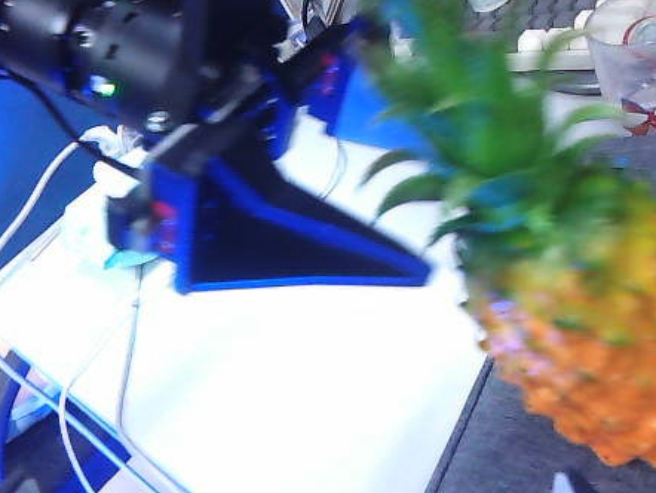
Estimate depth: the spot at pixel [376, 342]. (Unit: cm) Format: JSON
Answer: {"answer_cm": 44.7}
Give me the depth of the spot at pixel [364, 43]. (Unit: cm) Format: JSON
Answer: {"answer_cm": 28.6}
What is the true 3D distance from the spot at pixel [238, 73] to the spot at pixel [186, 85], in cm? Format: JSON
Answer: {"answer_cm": 1.9}
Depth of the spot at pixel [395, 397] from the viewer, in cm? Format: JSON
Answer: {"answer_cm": 40.8}
